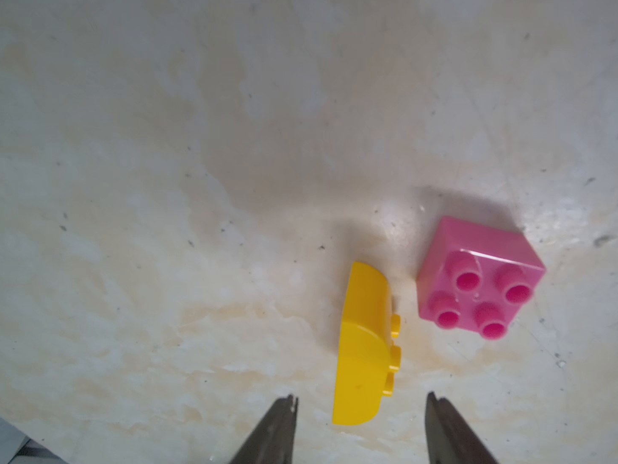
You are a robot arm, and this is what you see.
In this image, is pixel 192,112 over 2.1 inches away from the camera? yep
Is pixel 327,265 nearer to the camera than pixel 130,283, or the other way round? pixel 327,265
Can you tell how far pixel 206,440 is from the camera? around 9.2 inches
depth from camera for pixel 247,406 around 7.6 inches
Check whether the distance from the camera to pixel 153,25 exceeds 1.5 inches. yep
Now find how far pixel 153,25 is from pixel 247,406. around 7.6 inches
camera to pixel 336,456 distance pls around 8.1 inches
